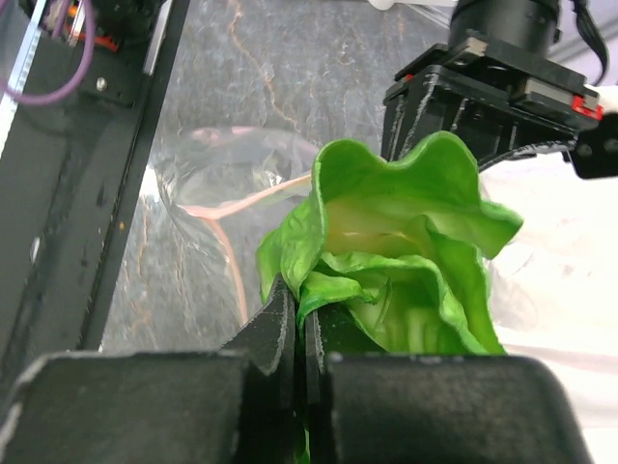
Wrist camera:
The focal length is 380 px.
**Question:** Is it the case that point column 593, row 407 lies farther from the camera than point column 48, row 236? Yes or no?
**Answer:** no

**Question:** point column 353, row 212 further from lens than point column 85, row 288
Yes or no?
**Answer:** no

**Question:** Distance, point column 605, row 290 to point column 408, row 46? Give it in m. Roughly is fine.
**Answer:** 0.49

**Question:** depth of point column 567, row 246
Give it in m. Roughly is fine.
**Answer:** 0.36

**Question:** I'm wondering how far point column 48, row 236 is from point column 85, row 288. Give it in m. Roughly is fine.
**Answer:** 0.07

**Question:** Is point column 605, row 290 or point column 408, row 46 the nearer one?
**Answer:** point column 605, row 290

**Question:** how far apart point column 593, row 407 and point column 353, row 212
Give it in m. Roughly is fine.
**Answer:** 0.28

